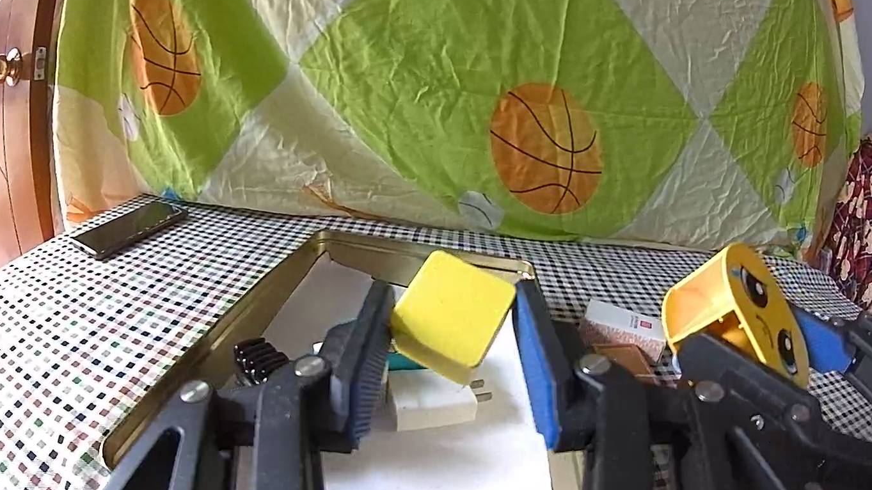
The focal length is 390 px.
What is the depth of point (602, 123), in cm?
45.8
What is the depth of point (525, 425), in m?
0.201
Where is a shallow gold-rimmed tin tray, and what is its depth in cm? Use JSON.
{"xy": [393, 261], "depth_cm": 34.8}
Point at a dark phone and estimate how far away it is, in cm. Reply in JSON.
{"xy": [119, 233], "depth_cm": 32.1}
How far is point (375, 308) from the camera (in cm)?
10.2
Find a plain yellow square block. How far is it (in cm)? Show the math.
Pixel: (450, 313)
Opposite edges: (422, 365), (474, 267)
Size in pixels = √((474 − 422)² + (365 − 267)²) = 111 px
Actual size ≈ 3.2 cm
Distance = focal length × actual size / size in pixels = 390 × 3.2 / 111 = 11.2 cm
